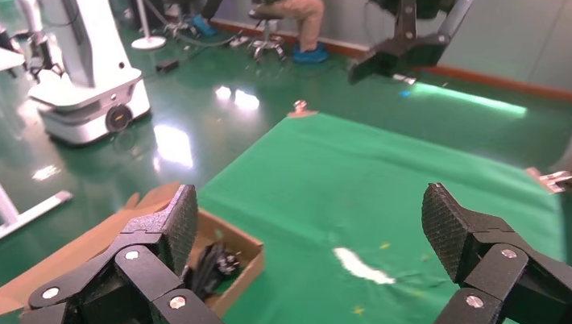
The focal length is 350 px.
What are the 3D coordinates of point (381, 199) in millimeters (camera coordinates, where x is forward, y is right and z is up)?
(640, 175, -69)

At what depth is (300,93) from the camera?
2.803m

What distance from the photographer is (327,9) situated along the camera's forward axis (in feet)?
11.028

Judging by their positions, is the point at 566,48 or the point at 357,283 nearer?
the point at 357,283

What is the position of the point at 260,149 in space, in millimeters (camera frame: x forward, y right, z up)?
(778, -56, 27)

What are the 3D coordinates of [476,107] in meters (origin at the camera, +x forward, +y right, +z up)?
(2.549, 1.391, 0.396)

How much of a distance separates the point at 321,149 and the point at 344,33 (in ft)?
9.528

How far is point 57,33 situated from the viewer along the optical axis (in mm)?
2008

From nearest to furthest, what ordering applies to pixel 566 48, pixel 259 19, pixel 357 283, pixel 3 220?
pixel 357 283 < pixel 3 220 < pixel 566 48 < pixel 259 19

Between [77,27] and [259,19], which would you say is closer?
[77,27]

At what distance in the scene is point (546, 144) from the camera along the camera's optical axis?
7.095 ft

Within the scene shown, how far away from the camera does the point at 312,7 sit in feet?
10.118

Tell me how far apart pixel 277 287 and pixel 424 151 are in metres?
0.461

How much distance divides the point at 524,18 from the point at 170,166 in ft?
8.701

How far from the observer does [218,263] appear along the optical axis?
1.609 ft

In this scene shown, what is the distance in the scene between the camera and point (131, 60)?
335.1 cm

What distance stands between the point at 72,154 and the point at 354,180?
195.7 cm

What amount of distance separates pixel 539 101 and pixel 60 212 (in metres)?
3.220

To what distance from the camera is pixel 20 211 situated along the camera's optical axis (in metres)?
1.666

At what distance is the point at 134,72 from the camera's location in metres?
2.253

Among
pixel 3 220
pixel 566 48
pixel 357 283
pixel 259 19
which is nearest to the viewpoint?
pixel 357 283

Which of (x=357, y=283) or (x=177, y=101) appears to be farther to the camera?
(x=177, y=101)

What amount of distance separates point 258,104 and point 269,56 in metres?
1.031
